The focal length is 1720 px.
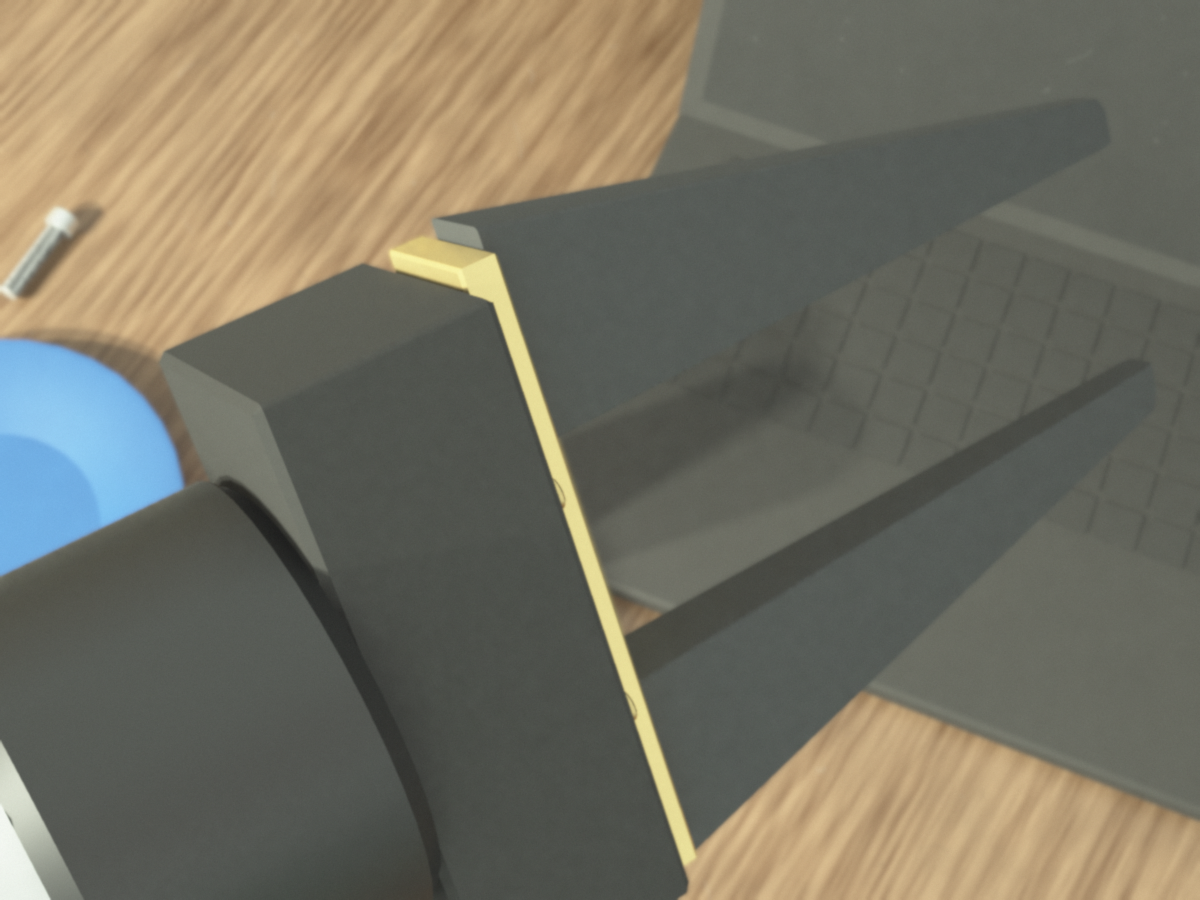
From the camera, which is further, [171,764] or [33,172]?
[33,172]

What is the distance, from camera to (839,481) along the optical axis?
67.2 cm

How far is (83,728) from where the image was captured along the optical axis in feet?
0.633

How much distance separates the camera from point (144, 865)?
0.191m

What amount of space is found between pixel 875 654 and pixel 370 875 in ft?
0.328

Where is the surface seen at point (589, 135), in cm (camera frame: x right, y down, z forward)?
(-0.5, -13.8, 75.4)

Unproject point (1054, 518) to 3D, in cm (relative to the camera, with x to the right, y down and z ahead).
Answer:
(17.6, 2.6, 66.4)

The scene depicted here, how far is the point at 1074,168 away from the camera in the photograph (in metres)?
0.696

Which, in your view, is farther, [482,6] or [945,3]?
[482,6]

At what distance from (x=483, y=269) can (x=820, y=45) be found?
1.690 ft

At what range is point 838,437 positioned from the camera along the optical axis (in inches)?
26.72

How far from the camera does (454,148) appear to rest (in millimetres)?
751

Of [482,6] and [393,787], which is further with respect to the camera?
[482,6]

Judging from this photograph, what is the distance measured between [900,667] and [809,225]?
41.3 cm

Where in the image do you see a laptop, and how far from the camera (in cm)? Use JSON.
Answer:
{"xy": [955, 368], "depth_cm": 69.2}

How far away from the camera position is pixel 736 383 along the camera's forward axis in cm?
68.9

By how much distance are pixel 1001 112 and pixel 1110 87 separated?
429 millimetres

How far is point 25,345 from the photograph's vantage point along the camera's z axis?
688mm
